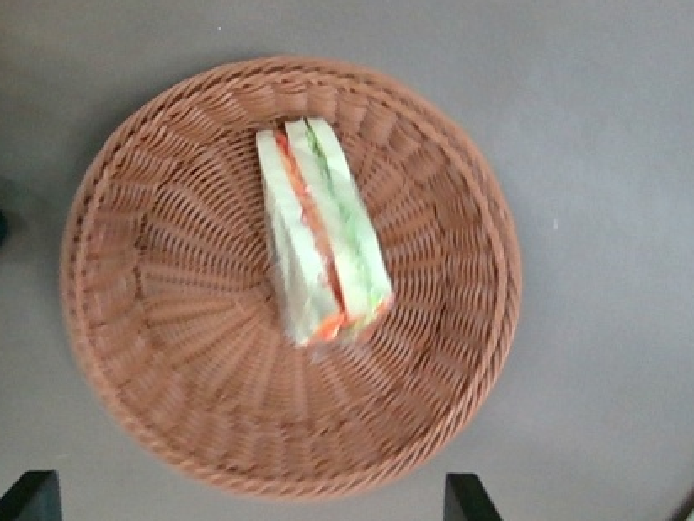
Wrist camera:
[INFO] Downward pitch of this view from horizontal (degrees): 77
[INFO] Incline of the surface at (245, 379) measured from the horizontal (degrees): 4
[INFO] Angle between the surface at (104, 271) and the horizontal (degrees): 55
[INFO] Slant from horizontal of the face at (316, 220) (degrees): 50
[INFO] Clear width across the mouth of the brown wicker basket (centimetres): 27.3
